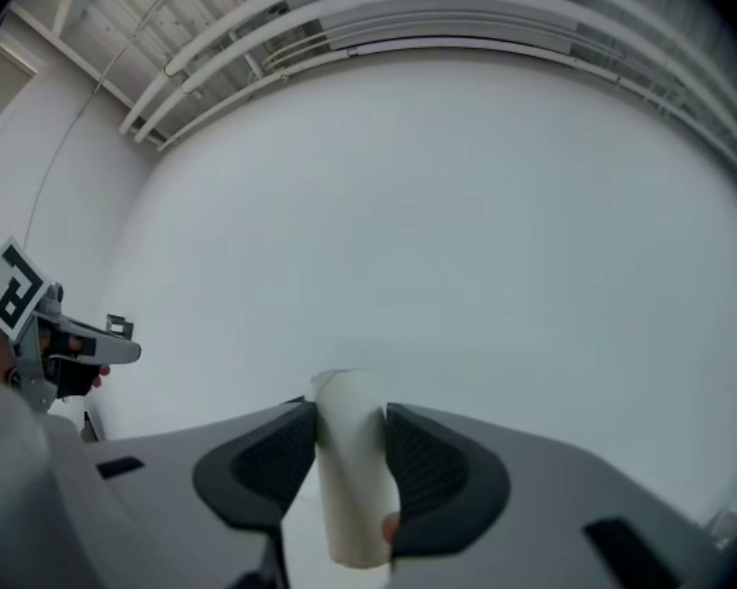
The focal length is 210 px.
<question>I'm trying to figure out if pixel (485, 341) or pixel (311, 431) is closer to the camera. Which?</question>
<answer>The nearer one is pixel (311, 431).</answer>
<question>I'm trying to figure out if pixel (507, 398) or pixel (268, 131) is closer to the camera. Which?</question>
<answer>The nearer one is pixel (507, 398).</answer>
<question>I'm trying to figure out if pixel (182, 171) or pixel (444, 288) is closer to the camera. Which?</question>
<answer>The nearer one is pixel (444, 288).</answer>
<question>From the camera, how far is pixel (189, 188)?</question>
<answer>Estimated at 69.3 centimetres.</answer>
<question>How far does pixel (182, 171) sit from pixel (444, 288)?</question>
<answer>143.4 centimetres or so.</answer>
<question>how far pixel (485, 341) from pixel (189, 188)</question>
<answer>Around 122.4 centimetres, point to point.</answer>
